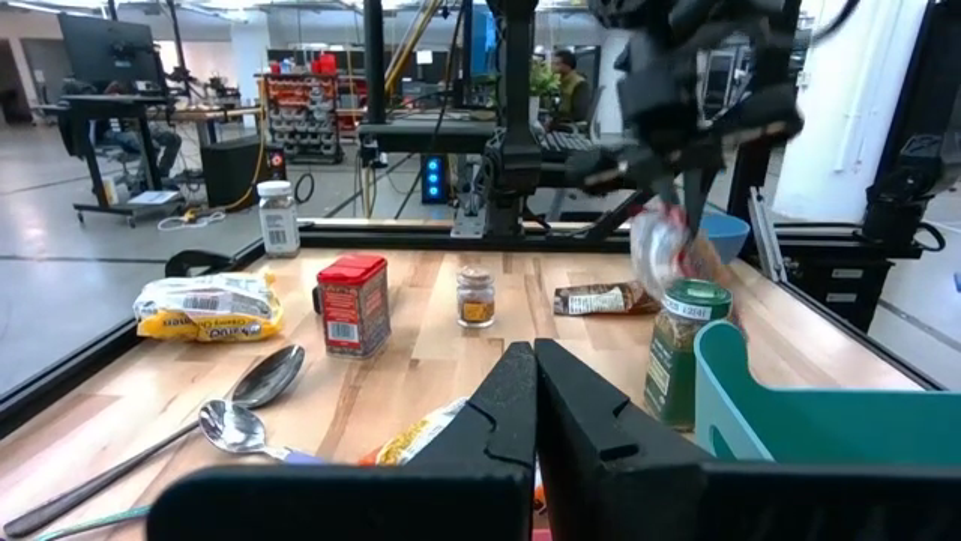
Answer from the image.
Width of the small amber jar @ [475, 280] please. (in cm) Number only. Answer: 3.9
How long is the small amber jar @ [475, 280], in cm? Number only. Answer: 6.2
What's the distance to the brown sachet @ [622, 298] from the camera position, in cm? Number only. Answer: 55.5
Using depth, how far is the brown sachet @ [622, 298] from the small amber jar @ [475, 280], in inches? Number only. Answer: 6.9
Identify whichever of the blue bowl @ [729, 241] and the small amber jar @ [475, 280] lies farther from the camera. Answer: blue bowl
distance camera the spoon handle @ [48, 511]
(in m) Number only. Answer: 0.287
